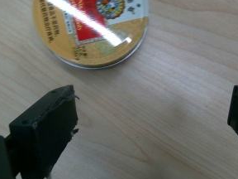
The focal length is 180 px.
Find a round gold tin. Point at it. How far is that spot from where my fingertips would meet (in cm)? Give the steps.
Where the fingertips would meet: pixel (151, 94), depth ≈ 11.2 cm
Round gold tin: pixel (90, 23), depth ≈ 10.7 cm
Ahead = object depth - fingertip depth = 10.7 - 11.2 = -0.5 cm
Right of the fingertips ≈ -3.7 cm
Down from the fingertips ≈ -4.2 cm
Straight-line distance = √(ahead² + right² + down²) = √((-0.5)² + (-3.7)² + (-4.2)²) = 5.6 cm
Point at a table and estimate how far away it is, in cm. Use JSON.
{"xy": [211, 46], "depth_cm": 13.6}
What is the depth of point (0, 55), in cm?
12.3
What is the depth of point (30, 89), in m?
0.122
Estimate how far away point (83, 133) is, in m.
0.123
